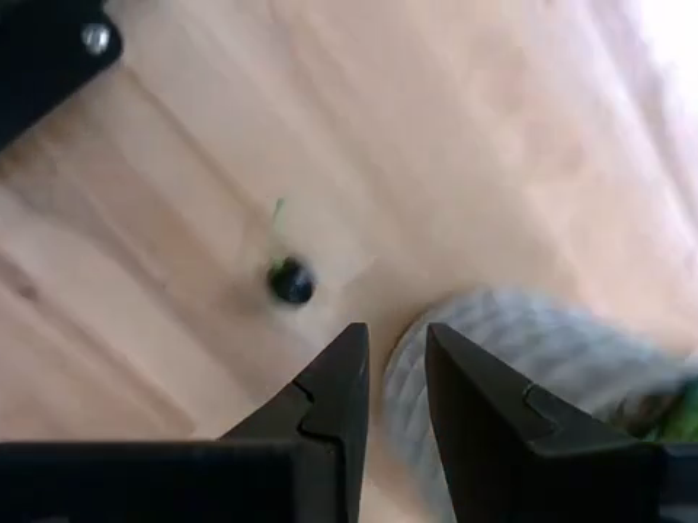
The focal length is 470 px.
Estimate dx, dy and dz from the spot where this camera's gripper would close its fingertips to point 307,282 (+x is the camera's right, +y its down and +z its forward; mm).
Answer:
(-34, -10, 125)

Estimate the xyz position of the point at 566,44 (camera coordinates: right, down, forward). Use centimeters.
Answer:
(12.5, -12.5, 26.6)

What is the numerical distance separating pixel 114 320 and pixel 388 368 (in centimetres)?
14.6

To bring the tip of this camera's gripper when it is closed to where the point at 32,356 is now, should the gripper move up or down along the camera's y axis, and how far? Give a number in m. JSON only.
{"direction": "down", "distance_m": 0.028}

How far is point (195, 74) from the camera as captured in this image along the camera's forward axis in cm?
22.0

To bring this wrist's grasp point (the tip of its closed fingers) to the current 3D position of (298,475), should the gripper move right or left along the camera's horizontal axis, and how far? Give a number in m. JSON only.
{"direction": "left", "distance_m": 0.017}

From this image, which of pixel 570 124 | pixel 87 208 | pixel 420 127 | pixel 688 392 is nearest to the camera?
pixel 688 392

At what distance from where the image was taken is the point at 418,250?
263mm

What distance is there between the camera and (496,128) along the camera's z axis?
26.0 centimetres

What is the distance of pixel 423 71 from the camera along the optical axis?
0.244 metres

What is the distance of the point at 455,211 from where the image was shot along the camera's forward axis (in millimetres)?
264

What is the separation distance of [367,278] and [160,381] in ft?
0.405

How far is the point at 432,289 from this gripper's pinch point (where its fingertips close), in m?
0.165

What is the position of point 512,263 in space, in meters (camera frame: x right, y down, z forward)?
(0.098, 0.001, 0.280)

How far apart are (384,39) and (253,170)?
9.3 centimetres

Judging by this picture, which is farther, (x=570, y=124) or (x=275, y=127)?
(x=570, y=124)

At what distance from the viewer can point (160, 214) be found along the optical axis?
230 mm

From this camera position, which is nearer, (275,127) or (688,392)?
(688,392)

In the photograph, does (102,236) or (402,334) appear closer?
(102,236)

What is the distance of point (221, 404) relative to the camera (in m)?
0.260

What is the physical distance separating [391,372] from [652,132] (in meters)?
0.222

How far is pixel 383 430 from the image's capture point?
282mm

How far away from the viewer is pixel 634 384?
161 millimetres

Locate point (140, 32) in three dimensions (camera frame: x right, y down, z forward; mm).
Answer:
(-93, -102, 212)

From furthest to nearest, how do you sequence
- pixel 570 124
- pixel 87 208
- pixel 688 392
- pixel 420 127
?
pixel 570 124, pixel 420 127, pixel 87 208, pixel 688 392

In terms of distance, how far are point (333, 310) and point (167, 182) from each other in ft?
0.350

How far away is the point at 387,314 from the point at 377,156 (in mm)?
88
